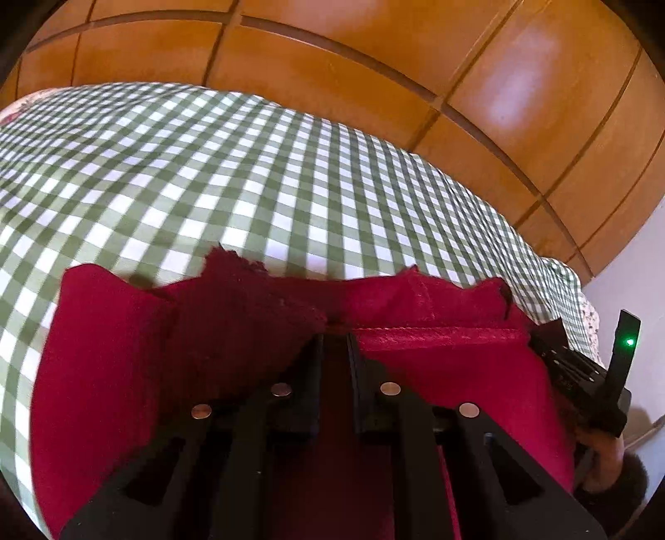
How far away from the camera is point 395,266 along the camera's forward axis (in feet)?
0.714

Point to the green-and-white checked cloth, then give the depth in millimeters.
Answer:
[249,175], 212 millimeters

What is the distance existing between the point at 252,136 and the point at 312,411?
29.4 centimetres

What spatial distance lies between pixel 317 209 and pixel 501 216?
0.465 m

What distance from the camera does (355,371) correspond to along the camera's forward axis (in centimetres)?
8.8

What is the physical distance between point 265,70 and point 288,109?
93 mm

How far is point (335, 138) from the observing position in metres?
0.336

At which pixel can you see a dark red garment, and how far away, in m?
[125, 353], 0.079 m

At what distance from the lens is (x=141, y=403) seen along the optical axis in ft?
0.235

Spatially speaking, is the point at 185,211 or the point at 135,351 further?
the point at 185,211

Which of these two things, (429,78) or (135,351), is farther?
(429,78)

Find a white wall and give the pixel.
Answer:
(636,258)

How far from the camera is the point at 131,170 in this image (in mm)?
154

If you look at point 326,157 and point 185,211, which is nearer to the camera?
point 185,211

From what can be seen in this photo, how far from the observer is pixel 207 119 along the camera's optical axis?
0.240 metres

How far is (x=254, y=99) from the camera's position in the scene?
307 millimetres

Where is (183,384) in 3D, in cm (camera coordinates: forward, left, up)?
(8.8, 6.3, -4.5)

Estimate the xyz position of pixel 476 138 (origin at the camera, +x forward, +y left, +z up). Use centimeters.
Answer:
(39.6, -28.7, 27.8)

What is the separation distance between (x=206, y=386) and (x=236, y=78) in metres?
0.458

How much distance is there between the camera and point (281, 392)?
0.238 feet
